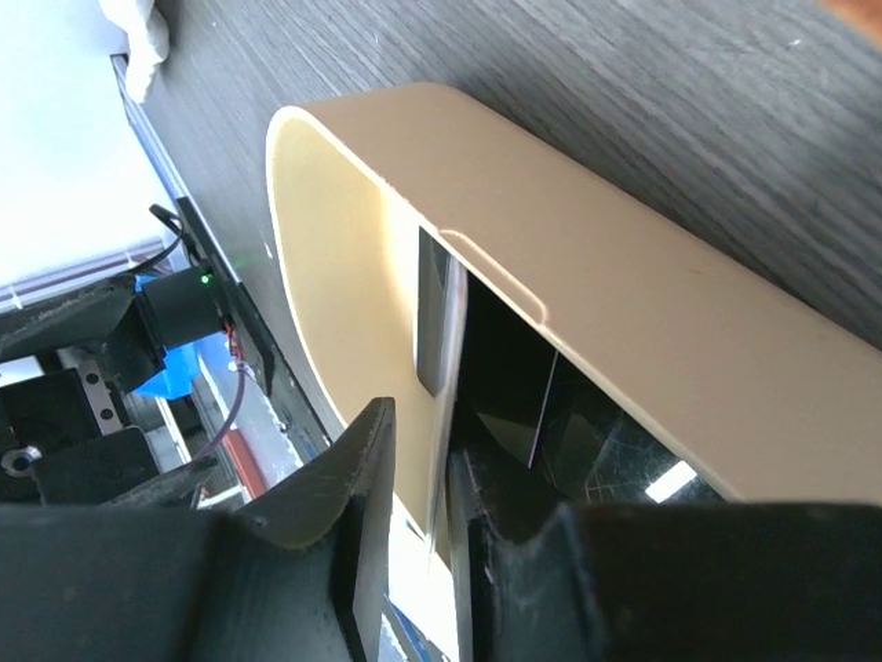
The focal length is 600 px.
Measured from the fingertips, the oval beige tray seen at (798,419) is 9.3cm away.
